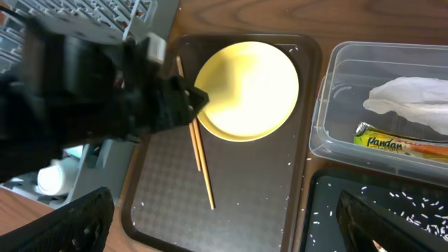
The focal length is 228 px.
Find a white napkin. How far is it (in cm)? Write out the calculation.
Location: (409, 98)
Edges: (406, 118), (419, 77)
Size in the image = sqrt((419 - 406)^2 + (118 - 77)^2) = 43 px
Physical size: about 5.6 cm
Distance = focal length * physical size / size in the image = 228 * 5.6 / 43 = 29.7 cm
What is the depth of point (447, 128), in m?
0.29
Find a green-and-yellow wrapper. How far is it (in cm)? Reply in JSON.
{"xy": [391, 140], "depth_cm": 31.1}
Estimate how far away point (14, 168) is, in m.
0.18
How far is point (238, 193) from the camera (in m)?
0.37
